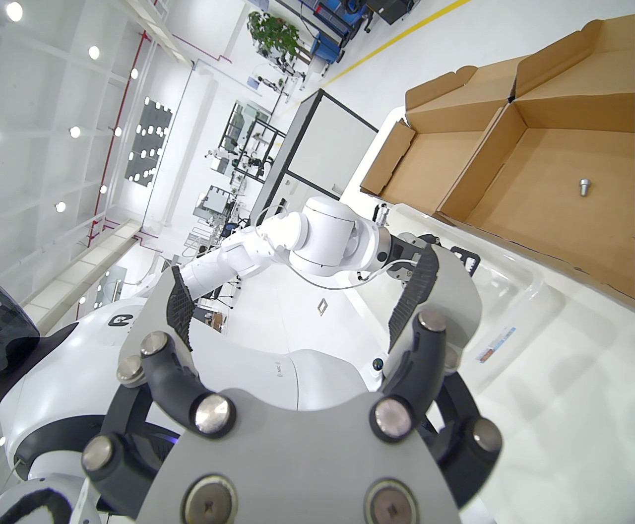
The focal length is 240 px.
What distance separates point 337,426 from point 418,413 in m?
0.020

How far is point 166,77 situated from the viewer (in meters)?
4.846

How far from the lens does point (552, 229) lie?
0.996 ft

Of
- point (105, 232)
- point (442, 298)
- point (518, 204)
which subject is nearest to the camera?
point (442, 298)

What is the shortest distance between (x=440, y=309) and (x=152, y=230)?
6.998 meters

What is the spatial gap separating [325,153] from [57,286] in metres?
6.017

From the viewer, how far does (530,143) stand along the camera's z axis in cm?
36.9

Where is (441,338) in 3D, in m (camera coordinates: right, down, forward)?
(0.041, 0.025, 0.069)

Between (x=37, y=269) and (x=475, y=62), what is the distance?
6.958m

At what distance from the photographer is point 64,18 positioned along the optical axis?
2.982 meters

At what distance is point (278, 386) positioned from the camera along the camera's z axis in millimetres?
448

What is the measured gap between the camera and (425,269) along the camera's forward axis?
0.096 meters

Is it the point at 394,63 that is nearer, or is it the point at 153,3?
the point at 394,63

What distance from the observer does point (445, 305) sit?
0.251ft

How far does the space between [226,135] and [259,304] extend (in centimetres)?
365.6

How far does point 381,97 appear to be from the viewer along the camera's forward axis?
2.482m

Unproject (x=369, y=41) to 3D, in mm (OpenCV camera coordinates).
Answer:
(1003, -3224, 3352)

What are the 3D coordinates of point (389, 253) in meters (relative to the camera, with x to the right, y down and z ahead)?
(0.124, -0.004, 0.341)

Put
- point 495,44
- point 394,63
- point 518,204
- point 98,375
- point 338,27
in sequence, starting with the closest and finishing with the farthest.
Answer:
point 98,375, point 518,204, point 495,44, point 394,63, point 338,27

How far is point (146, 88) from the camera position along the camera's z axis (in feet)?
16.001

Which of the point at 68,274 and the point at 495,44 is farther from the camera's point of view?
the point at 68,274

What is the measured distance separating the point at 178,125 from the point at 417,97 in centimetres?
592.3

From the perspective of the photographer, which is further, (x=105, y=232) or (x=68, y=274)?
(x=105, y=232)
